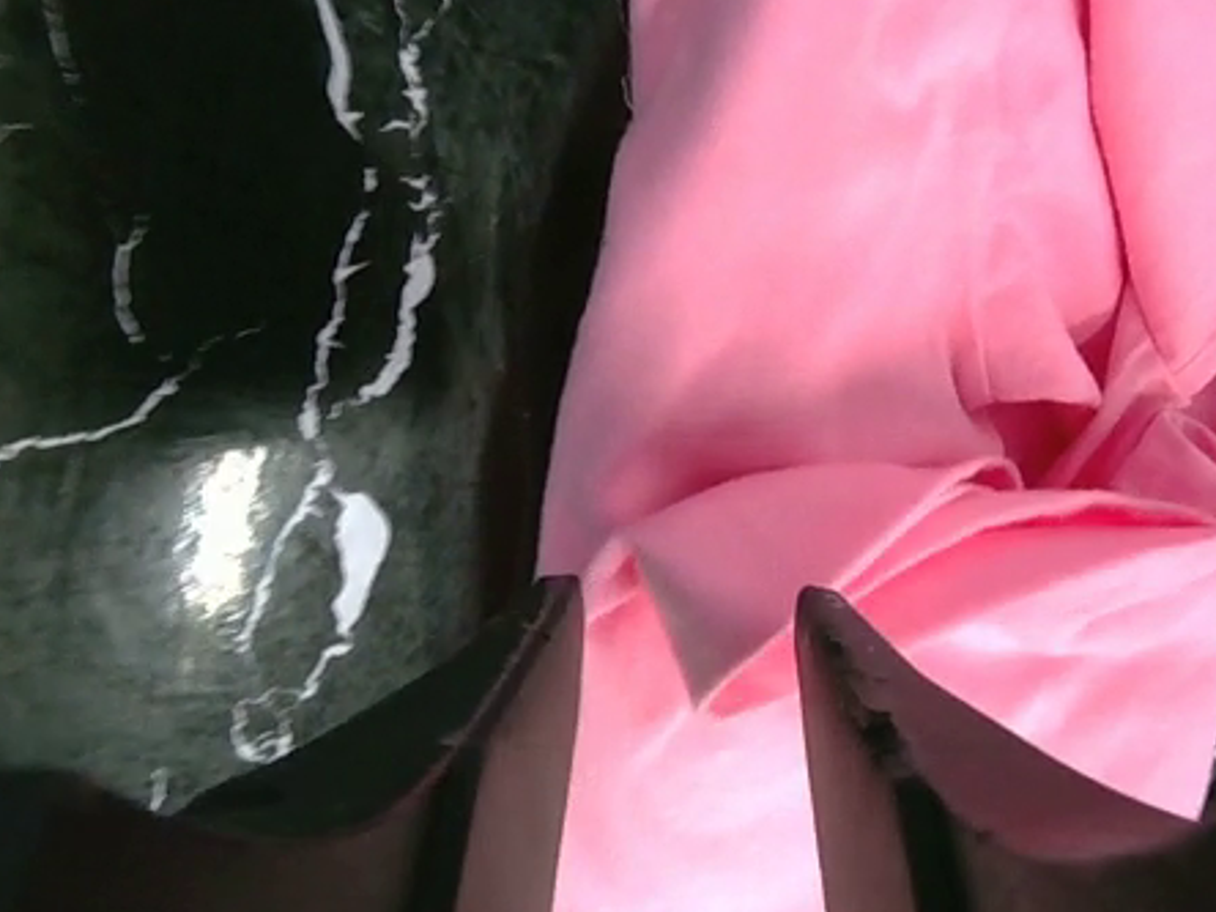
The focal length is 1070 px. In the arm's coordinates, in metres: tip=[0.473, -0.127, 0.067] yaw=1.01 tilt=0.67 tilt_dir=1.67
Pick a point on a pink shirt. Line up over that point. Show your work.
Pink shirt: at (1042, 105)
Where the gripper would land: (585, 510)
Offset right in the picture ~ 0.097 m
Offset up in the picture ~ 0.056 m
Picture right, in the arm's axes = (cos(yaw), sin(yaw)) = (cos(1.01), sin(1.01)) = (0.532, 0.847)
Picture up, in the arm's axes = (-sin(yaw), cos(yaw)) = (-0.847, 0.532)
Move = offset right * picture right + offset up * picture up = 0.097 * (0.532, 0.847) + 0.056 * (-0.847, 0.532) = (0.004, 0.112) m
Goal = tip + move = (0.473, -0.127) + (0.004, 0.112) = (0.477, -0.015) m
Length of the move = sqrt(0.004**2 + 0.112**2) = 0.112 m
Lined up to begin with (within 0.02 m)? 0.112 >= 0.02, so no
